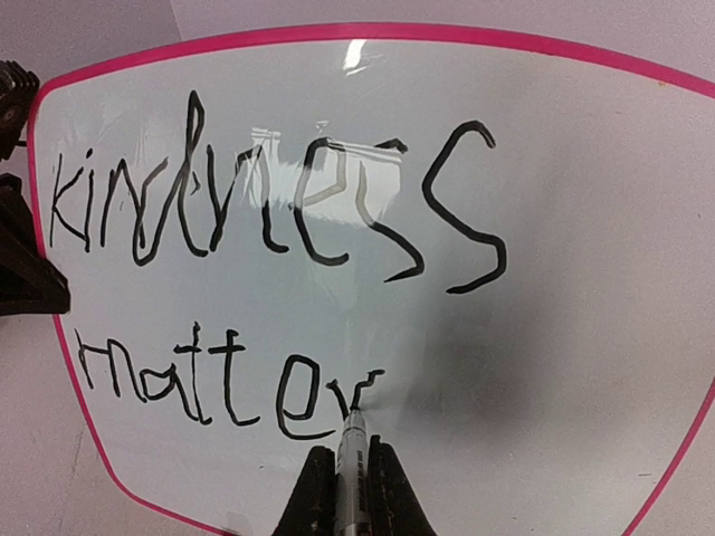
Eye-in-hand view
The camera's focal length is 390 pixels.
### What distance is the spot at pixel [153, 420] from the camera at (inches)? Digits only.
7.3

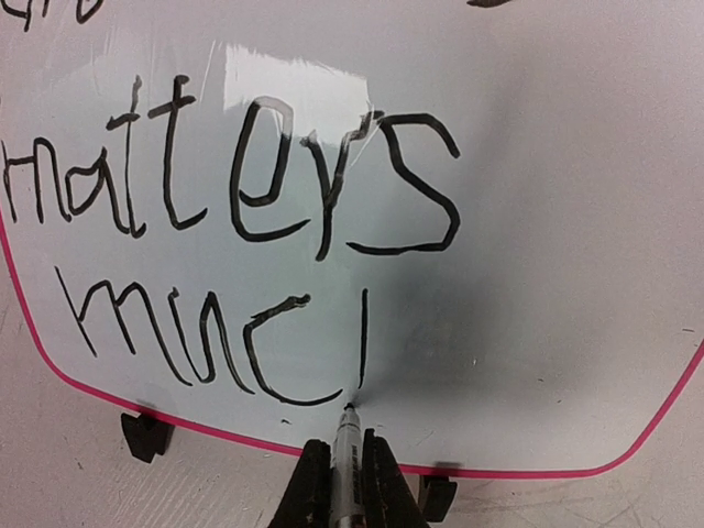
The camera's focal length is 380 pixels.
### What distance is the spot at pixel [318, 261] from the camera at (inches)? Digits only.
4.9

